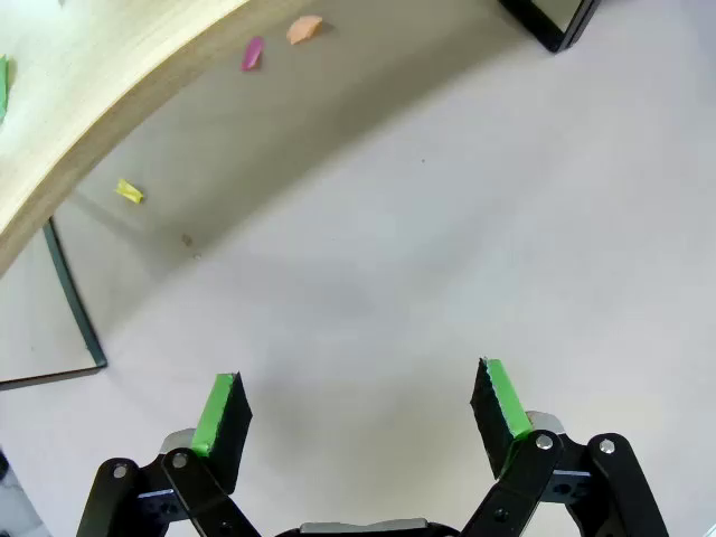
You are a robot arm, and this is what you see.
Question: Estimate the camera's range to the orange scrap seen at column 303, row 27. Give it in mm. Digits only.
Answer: 253

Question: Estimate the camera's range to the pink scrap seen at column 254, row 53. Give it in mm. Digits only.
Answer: 257

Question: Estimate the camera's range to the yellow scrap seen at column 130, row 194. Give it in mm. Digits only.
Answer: 256

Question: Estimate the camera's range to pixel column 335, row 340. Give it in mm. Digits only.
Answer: 237

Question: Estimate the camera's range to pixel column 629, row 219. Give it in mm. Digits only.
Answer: 222

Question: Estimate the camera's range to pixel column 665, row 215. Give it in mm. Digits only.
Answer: 219

